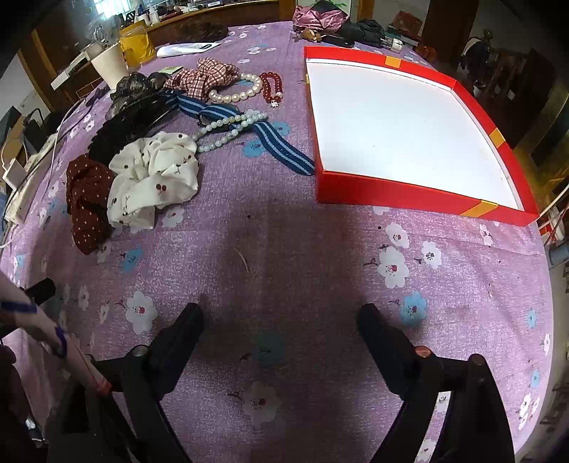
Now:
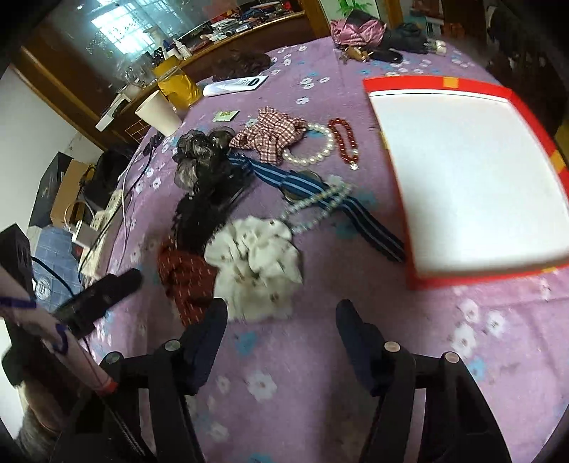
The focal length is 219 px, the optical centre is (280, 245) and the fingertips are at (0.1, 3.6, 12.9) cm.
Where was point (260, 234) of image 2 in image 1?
[165, 141]
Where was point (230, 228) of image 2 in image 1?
[140, 141]
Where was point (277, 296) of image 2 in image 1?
[164, 188]
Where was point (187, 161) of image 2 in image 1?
[122, 98]
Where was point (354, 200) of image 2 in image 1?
[265, 122]
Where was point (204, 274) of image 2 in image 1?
[104, 178]
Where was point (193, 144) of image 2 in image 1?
[131, 80]
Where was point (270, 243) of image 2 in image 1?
[172, 149]
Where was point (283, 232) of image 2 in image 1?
[189, 145]
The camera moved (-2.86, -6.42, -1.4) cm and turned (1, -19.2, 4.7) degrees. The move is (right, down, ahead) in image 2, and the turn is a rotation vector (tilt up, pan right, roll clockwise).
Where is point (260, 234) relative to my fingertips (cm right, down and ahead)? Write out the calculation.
Same point in image 1: (165, 141)
Lens distortion: too large to triangulate
Depth ≈ 17.8 cm
Right of the camera = (x − centre x) × depth / focal length = (260 − 280) × 17.8 / 219 = -1.6 cm
Down from the camera = (y − centre y) × depth / focal length = (234 − 245) × 17.8 / 219 = -0.9 cm
From the fingertips = (right, down, depth) − fingertips = (-1.6, -0.9, 17.8) − (0.1, 3.6, 12.9) = (-1.7, -4.5, 4.9) cm
Between the fingers? no
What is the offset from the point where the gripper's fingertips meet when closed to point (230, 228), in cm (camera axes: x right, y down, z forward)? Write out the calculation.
Same point in image 1: (140, 141)
Lens distortion: too large to triangulate
Depth ≈ 19.3 cm
Right of the camera = (x − centre x) × depth / focal length = (230 − 280) × 19.3 / 219 = -4.4 cm
Down from the camera = (y − centre y) × depth / focal length = (228 − 245) × 19.3 / 219 = -1.5 cm
From the fingertips = (right, down, depth) − fingertips = (-4.4, -1.5, 19.3) − (0.1, 3.6, 12.9) = (-4.5, -5.1, 6.4) cm
Between the fingers? no
